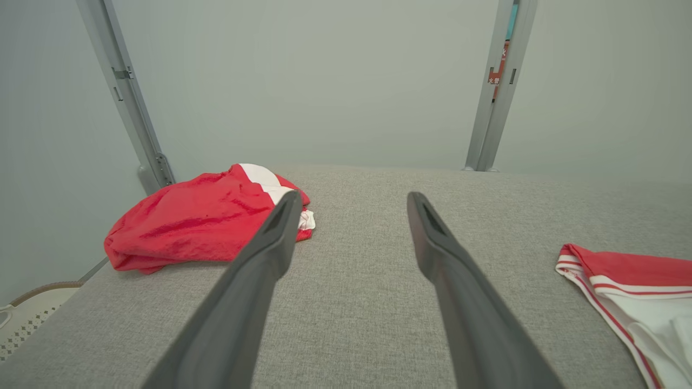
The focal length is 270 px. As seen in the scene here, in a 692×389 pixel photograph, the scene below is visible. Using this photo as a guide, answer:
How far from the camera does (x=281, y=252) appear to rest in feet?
0.263

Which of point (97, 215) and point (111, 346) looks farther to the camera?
point (97, 215)

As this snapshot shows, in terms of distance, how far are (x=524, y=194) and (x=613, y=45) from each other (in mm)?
518

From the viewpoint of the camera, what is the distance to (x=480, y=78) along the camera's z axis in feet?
2.066

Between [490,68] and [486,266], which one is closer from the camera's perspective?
[486,266]

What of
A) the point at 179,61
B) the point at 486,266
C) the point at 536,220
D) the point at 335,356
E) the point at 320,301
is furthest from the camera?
the point at 179,61

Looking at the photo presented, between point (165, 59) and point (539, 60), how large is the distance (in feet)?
3.122

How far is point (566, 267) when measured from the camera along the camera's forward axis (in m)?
0.238

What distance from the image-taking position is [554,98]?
627 millimetres

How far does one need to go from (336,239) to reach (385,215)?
0.071 meters

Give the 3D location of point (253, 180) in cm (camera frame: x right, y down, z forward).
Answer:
(-13.1, -1.0, 36.9)

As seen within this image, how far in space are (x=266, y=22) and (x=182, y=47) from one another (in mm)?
250

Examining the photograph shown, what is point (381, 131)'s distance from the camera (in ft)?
2.380

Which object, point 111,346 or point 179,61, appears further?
point 179,61

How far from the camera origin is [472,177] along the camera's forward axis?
0.417 meters

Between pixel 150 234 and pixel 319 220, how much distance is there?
0.173m

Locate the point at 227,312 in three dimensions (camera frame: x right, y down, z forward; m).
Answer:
(-0.027, 0.029, 0.059)

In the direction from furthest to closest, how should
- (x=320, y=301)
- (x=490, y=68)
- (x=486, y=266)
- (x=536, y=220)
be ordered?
1. (x=490, y=68)
2. (x=536, y=220)
3. (x=486, y=266)
4. (x=320, y=301)

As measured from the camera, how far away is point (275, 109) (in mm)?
736

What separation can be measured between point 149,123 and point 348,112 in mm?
625

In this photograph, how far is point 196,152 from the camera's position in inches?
33.04

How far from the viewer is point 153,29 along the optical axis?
2.188 ft

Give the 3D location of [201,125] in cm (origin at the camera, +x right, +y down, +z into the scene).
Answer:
(-44.0, -18.8, 78.8)
